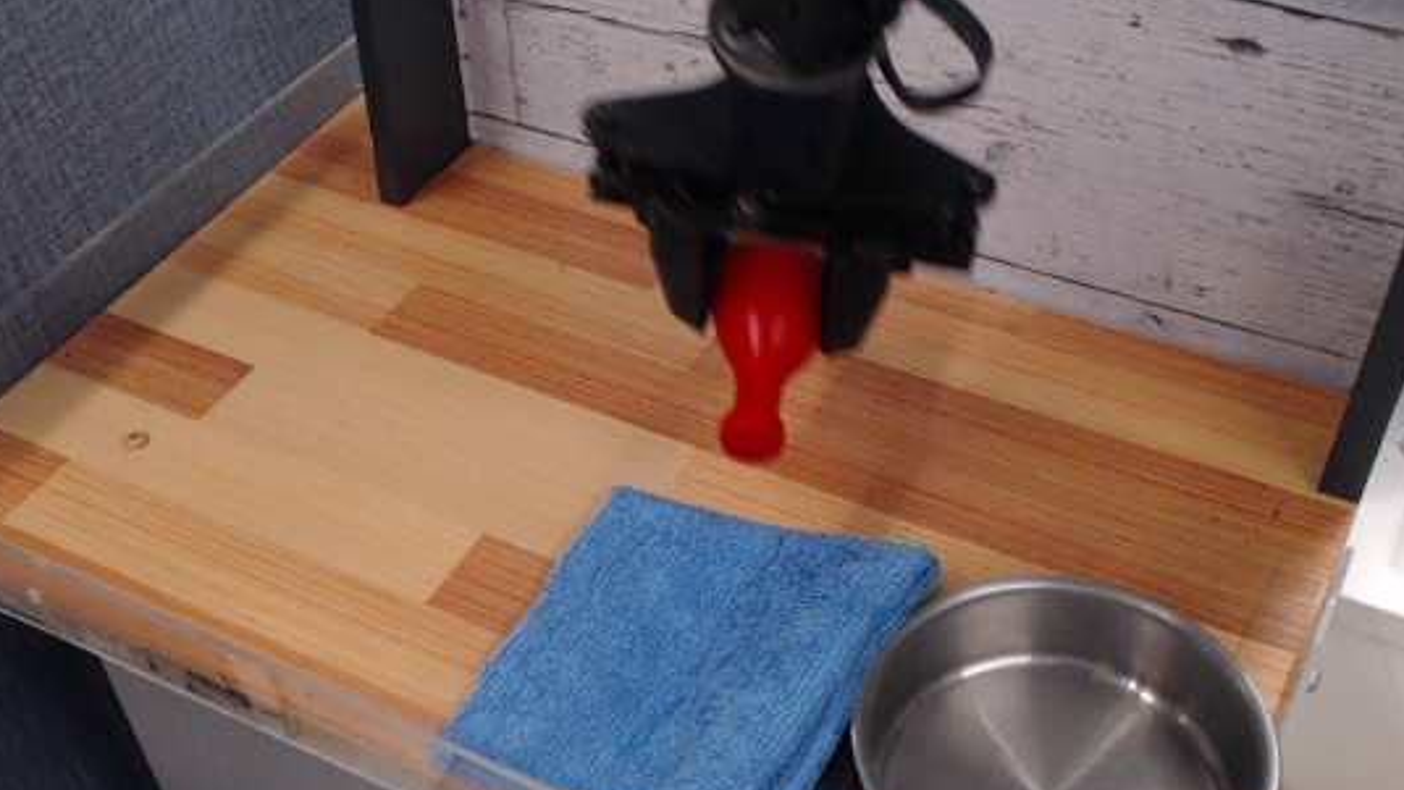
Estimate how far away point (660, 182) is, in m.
0.40
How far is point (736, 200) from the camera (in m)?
0.41
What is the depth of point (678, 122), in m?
0.40
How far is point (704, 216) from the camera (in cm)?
41.3
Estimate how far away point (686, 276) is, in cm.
42.4
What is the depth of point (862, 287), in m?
0.41
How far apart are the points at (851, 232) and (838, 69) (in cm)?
6.4
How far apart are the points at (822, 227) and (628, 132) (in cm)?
5.5
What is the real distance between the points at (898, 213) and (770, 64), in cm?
6.6
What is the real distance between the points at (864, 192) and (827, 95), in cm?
3.5
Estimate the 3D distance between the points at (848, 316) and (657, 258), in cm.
5.3
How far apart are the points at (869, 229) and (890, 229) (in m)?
0.005
